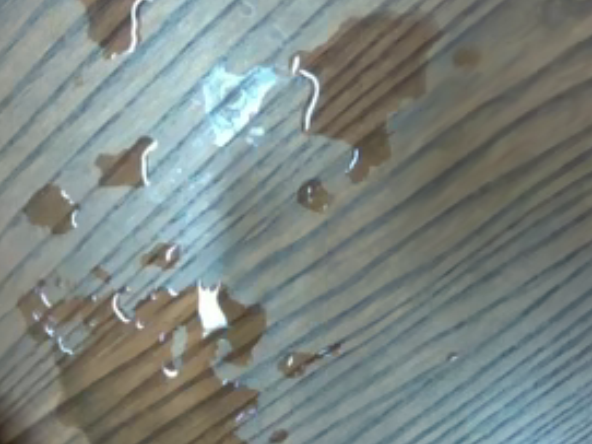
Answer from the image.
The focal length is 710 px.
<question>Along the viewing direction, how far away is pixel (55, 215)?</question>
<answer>9 inches</answer>
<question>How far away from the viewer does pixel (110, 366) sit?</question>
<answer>9 inches</answer>
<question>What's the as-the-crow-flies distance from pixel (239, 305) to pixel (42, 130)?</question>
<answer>3 inches</answer>
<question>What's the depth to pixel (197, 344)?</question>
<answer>9 inches</answer>
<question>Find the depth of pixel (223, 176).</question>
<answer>9 inches</answer>
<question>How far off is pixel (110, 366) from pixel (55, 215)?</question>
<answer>2 inches</answer>
